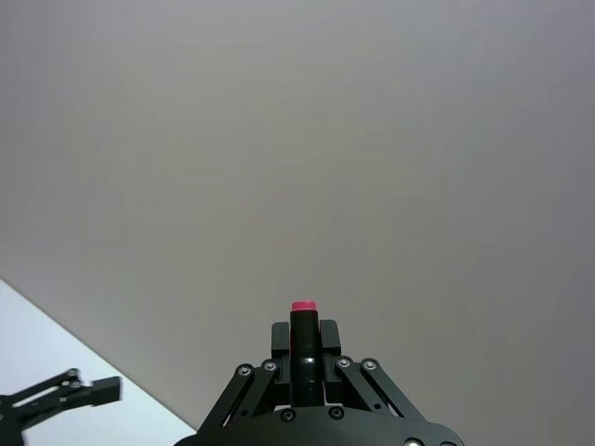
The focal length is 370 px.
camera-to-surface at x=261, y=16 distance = 12.9 in.
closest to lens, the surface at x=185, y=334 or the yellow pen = Not found.
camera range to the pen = 5.9 in.
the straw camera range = Straw not found.
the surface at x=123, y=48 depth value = 17.2 in.
